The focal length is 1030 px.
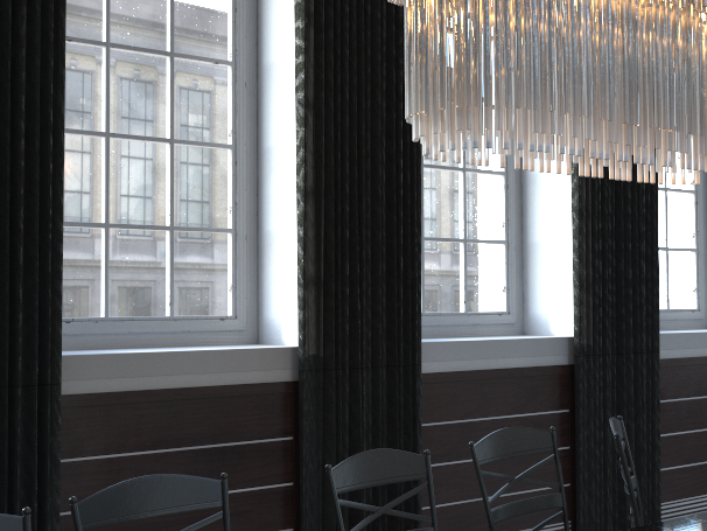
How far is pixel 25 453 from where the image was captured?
3.33 meters

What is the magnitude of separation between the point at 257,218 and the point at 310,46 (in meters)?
0.76

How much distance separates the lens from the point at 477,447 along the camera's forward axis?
3.37 meters

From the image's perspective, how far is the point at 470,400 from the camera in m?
4.51

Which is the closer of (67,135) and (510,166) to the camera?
(67,135)

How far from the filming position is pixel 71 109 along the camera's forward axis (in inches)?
153

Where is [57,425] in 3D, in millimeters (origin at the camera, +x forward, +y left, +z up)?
(3383, 955, -517)

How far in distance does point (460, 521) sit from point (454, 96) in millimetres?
2796

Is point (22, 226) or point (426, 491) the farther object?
point (426, 491)

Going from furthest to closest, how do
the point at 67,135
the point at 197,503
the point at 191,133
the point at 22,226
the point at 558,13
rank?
the point at 191,133
the point at 67,135
the point at 22,226
the point at 197,503
the point at 558,13

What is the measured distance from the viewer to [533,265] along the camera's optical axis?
513cm

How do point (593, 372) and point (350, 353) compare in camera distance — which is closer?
point (350, 353)

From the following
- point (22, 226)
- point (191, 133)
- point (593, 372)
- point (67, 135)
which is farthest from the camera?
point (593, 372)

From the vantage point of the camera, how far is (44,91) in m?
3.40

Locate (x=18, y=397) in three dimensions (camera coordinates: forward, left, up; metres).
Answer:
(3.30, 1.06, -0.42)

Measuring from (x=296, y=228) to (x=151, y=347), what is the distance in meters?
0.73

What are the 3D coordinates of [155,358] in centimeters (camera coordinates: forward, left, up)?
(366, 69, -33)

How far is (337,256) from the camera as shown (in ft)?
13.2

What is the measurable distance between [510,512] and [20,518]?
5.63 feet

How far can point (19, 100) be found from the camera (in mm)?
3332

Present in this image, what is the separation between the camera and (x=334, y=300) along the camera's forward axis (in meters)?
3.99

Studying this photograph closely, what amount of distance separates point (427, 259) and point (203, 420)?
5.03 feet

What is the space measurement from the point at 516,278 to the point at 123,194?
2.09 meters
